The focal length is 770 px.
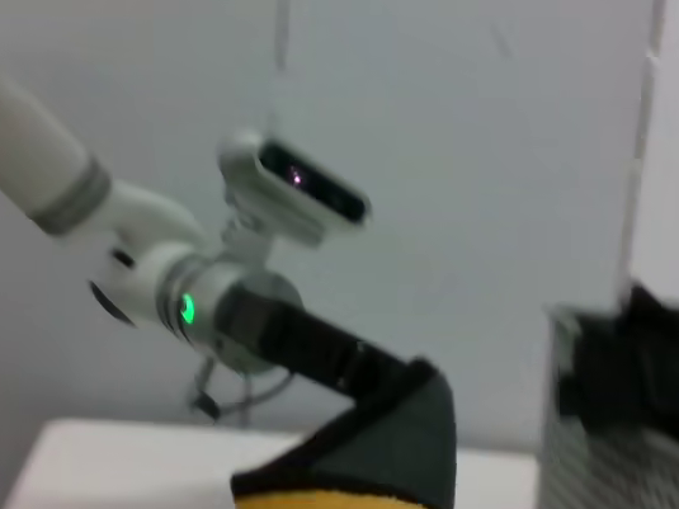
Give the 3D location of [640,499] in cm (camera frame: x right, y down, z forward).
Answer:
(14.8, 12.0, 38.7)

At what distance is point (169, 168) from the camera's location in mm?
775

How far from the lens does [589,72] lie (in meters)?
0.824

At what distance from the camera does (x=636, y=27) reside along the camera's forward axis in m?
0.823

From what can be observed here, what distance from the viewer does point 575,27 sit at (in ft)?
2.663

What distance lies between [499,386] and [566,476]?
16.40 inches

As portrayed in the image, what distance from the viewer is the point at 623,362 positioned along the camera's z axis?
0.401 metres

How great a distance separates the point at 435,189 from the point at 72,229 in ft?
1.450

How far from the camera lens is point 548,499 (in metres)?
0.480

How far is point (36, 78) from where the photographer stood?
29.15 inches

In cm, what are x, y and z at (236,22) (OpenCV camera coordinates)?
(-10.2, -23.0, 75.6)

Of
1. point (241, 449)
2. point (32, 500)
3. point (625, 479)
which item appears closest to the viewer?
point (625, 479)

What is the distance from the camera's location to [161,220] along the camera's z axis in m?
0.507

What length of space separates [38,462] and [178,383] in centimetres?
18.4

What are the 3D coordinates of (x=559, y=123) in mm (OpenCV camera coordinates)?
(235, -140, 829)

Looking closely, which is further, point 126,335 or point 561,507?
point 126,335

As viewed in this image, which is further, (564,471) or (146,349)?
(146,349)

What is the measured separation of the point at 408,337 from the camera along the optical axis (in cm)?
84.7

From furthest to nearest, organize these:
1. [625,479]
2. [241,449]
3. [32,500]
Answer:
[241,449] > [32,500] > [625,479]

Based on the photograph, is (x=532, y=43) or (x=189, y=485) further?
(x=532, y=43)

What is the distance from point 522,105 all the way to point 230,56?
31.0cm

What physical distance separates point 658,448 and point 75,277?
23.14 inches

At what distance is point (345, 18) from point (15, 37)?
31.9 cm
